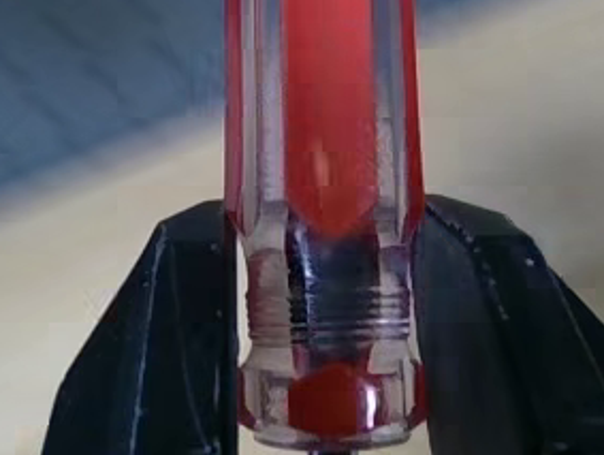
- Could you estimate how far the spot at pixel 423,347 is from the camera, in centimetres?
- About 9.9 centimetres from the camera.
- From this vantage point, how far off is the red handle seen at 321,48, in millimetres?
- About 99 millimetres.
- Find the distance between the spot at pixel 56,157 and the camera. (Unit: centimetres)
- Approximately 32.5 centimetres.
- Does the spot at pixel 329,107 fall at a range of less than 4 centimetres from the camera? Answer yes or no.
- no
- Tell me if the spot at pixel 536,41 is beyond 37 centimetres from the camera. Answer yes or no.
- no
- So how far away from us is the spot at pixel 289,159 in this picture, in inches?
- The camera is 3.9 inches from the spot at pixel 289,159.
